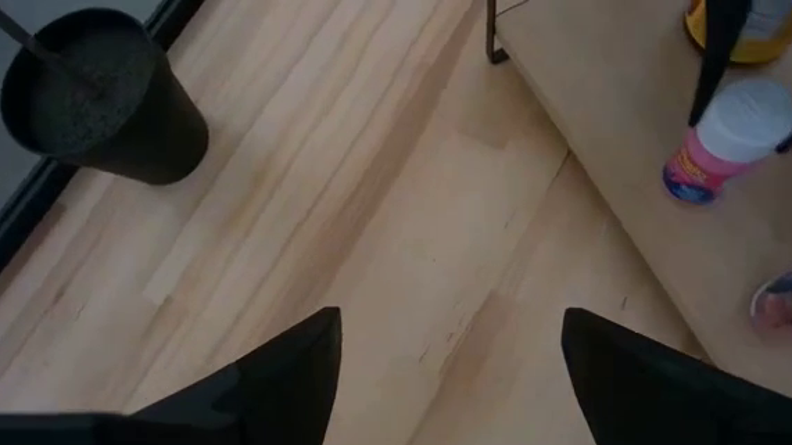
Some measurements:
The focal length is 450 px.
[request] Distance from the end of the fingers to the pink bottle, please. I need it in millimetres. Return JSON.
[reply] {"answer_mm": 209}
